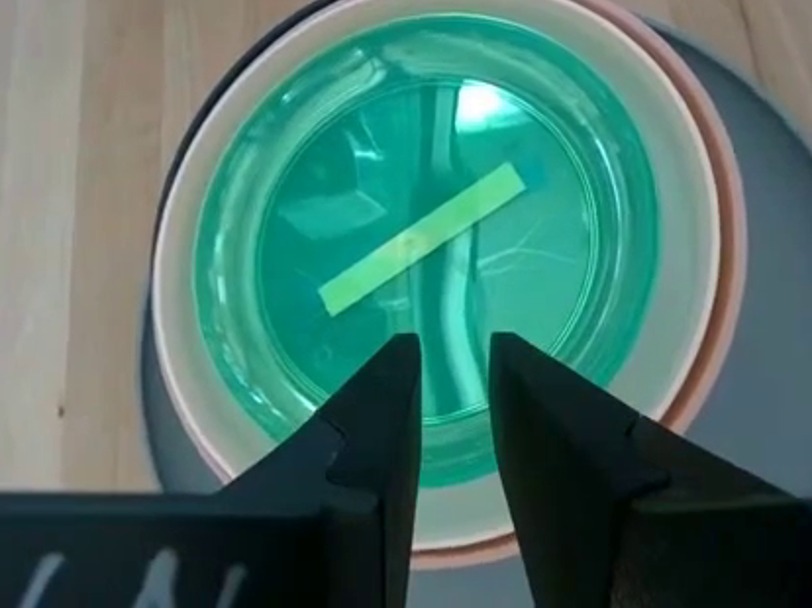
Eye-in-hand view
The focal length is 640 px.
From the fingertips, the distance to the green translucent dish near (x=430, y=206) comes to 113 millimeters.
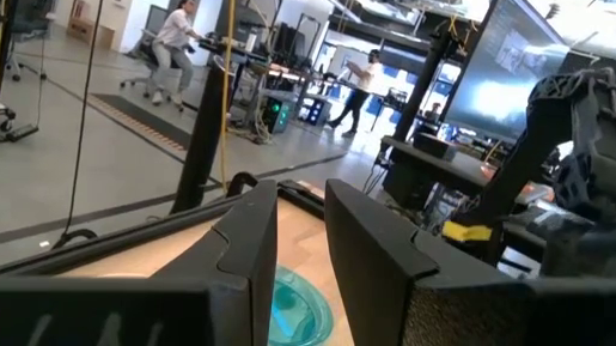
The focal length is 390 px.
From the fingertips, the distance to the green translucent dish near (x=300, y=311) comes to 437 millimeters.
